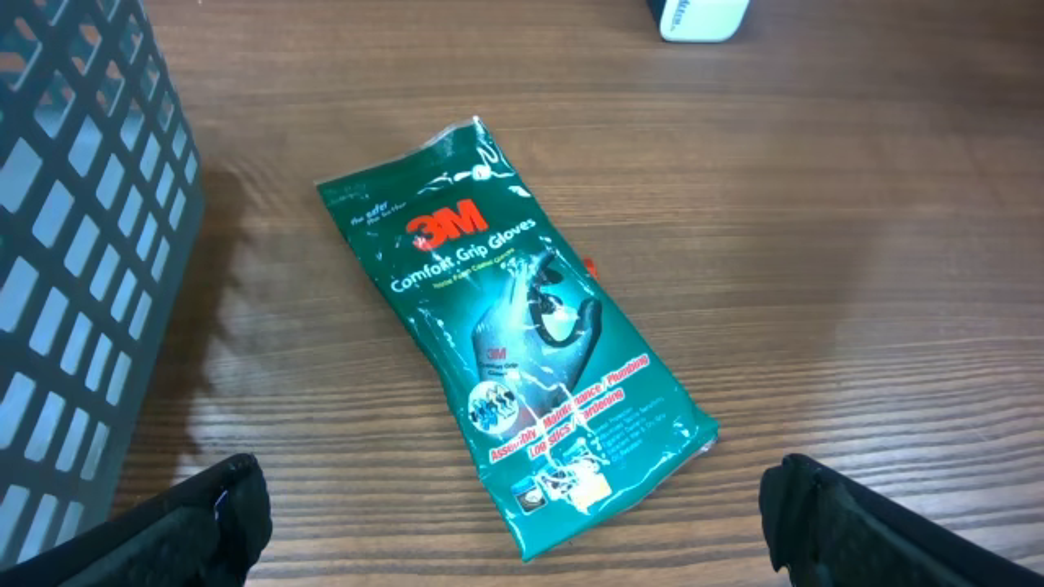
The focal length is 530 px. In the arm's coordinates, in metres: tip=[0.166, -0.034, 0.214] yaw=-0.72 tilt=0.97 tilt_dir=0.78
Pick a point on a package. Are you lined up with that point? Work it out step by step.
Package: at (581, 423)
Spot straight below the gripper: (471, 555)
Error right in the picture: about 0.060 m
Error up in the picture: about 0.071 m
Picture right, in the arm's axes = (cos(yaw), sin(yaw)) = (cos(-0.72), sin(-0.72)) = (0.752, -0.659)
Picture up, in the arm's axes = (-sin(yaw), cos(yaw)) = (0.659, 0.752)
Move = error right * picture right + error up * picture up = 0.060 * (0.752, -0.659) + 0.071 * (0.659, 0.752) = (0.092, 0.014) m
Target = tip + move = (0.166, -0.034) + (0.092, 0.014) = (0.258, -0.020) m
Length of the move = sqrt(0.092^2 + 0.014^2) = 0.093 m
Lined up (within 0.02 m)? 0.093 >= 0.02, so no
